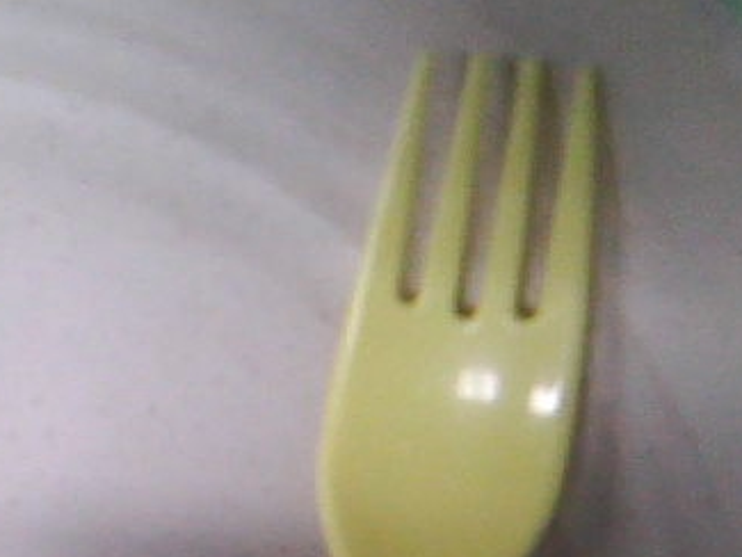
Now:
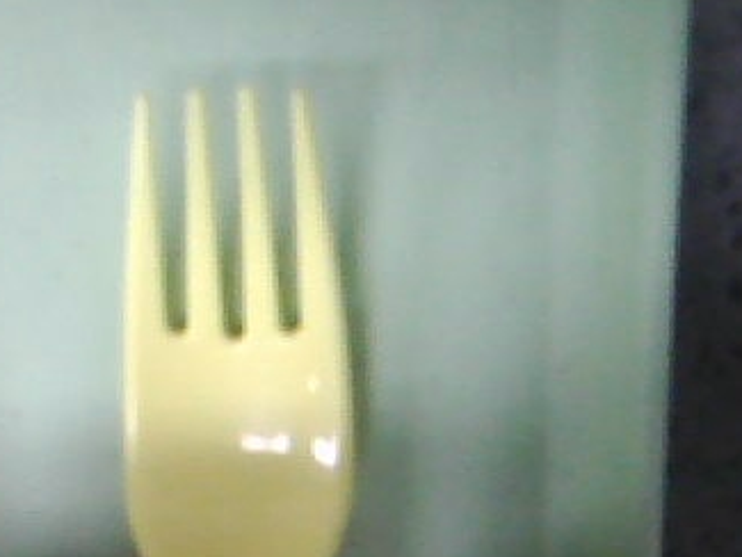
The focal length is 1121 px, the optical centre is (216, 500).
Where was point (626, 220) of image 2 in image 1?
out of view
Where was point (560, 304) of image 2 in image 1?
out of view
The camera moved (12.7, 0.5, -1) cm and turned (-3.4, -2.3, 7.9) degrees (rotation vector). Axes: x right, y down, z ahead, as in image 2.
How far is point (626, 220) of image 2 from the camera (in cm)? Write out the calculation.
In image 1: out of view, so can't triangulate
Depth by eye ≈ 11.6 cm
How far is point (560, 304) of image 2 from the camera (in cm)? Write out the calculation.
In image 1: out of view, so can't triangulate
Depth by eye ≈ 12.0 cm
